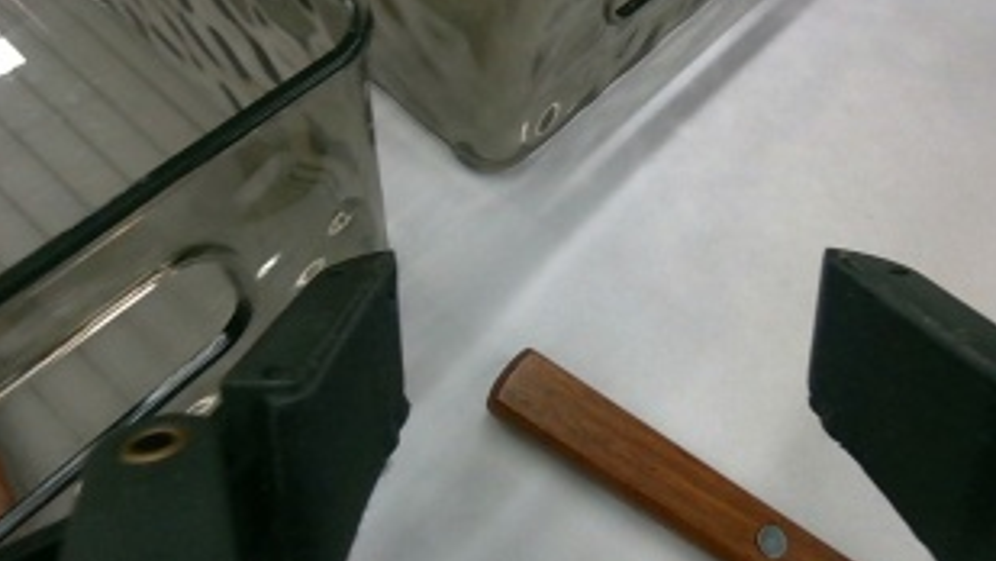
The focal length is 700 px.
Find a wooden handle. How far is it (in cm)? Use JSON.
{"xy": [707, 498], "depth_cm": 13.8}
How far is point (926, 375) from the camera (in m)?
0.075
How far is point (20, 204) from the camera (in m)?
0.156
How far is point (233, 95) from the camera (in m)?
0.161
